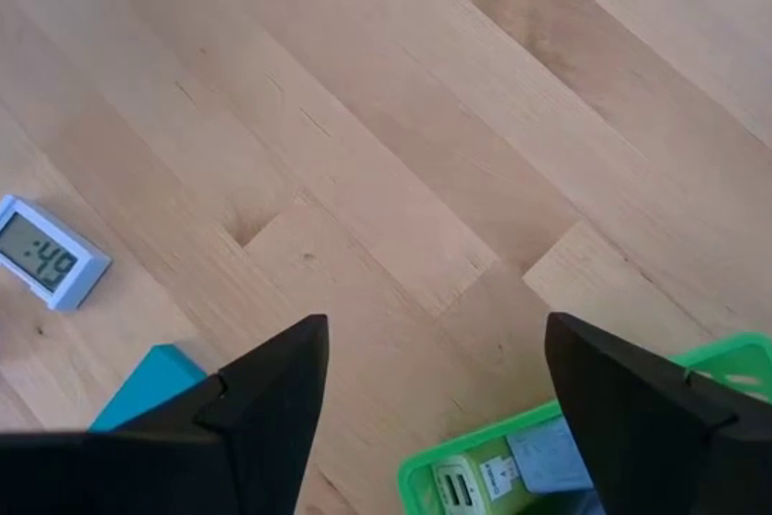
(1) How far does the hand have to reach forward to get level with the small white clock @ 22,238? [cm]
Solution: Close to 13.8 cm.
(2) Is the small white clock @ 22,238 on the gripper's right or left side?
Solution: That's left.
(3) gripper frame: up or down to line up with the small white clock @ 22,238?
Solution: Shift down.
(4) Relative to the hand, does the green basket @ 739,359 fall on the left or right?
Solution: That's right.
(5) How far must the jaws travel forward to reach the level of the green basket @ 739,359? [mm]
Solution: About 61 mm along the axis.
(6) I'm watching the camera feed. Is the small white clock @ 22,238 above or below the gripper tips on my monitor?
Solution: The small white clock @ 22,238 appears above the gripper tips in the photo.
